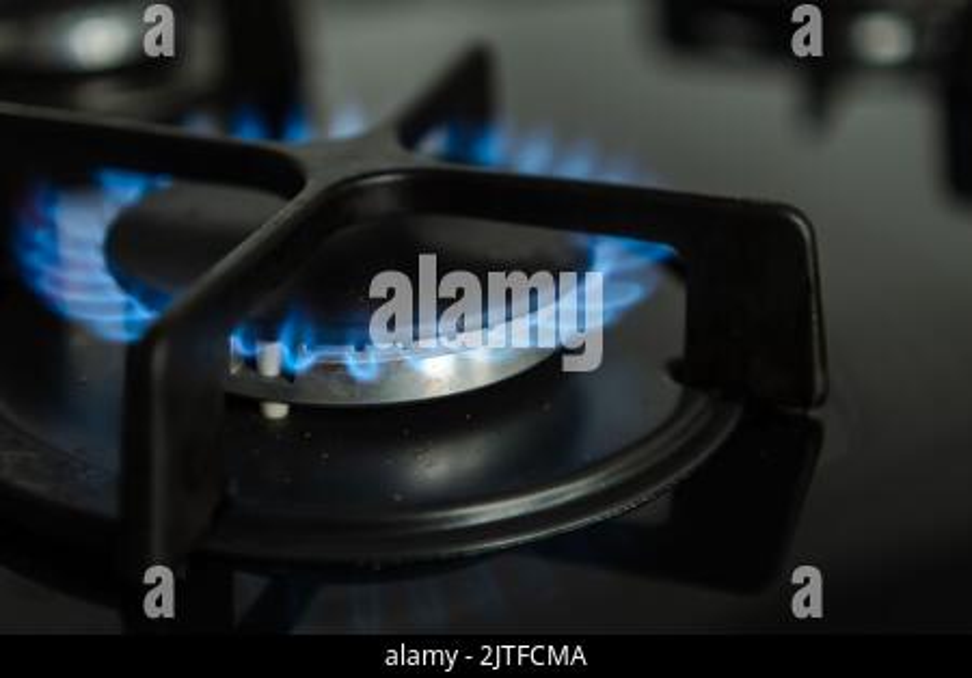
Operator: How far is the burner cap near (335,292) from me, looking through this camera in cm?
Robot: roughly 31.9 cm
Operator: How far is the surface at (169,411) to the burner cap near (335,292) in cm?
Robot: roughly 4.8 cm
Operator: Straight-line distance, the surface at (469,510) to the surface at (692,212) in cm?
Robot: roughly 5.7 cm
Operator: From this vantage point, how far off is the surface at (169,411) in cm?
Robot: roughly 27.8 cm
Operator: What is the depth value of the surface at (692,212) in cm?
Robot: roughly 31.5 cm
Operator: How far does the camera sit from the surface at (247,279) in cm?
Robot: roughly 29.3 cm
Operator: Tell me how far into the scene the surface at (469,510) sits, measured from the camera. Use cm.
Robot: roughly 29.8 cm
